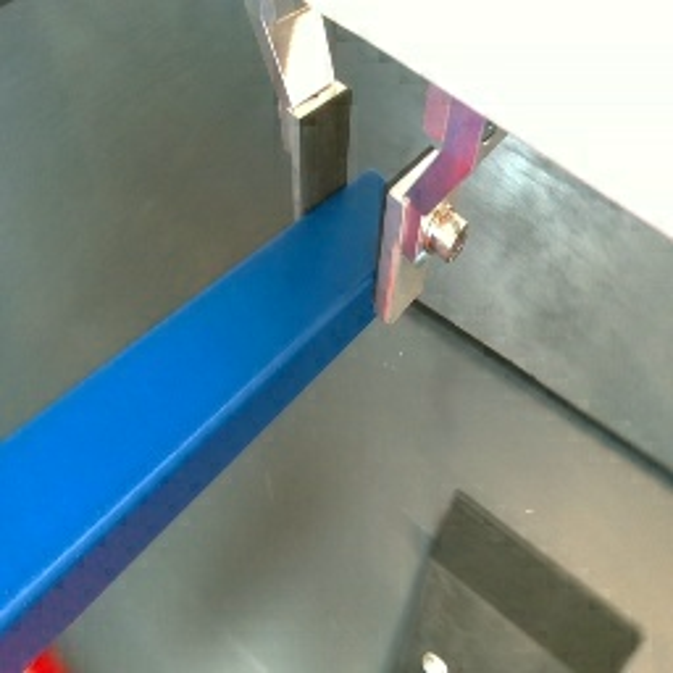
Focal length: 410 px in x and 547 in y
The range from the camera to the surface at <361, 230> is 0.155 meters.
Measured point to point, the surface at <477, 445> and the surface at <492, 308> are 0.091 meters apart.
The surface at <343, 153> sits 0.158 meters from the camera.
Along the camera's viewing axis, the surface at <335, 474> is 0.306 meters out.
In this image, the depth of the surface at <477, 445> is roughly 0.326 meters.
The distance from the camera to the surface at <492, 308> is 0.355 meters.
Measured point to point, the surface at <32, 30> and the surface at <335, 474> are 0.294 meters apart.
The surface at <343, 153> lies at a distance from the surface at <361, 230> of about 0.024 meters.
